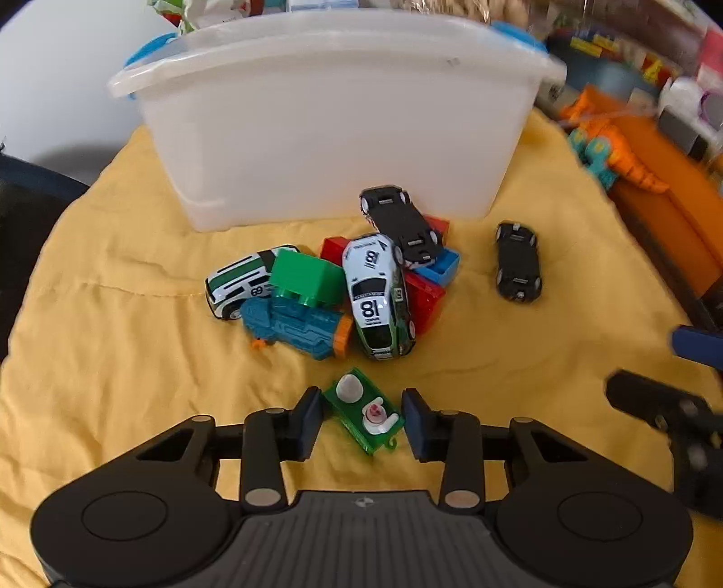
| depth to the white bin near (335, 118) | 0.168 m |
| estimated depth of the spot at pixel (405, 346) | 0.170 m |
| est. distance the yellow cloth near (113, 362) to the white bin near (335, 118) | 0.200 m |
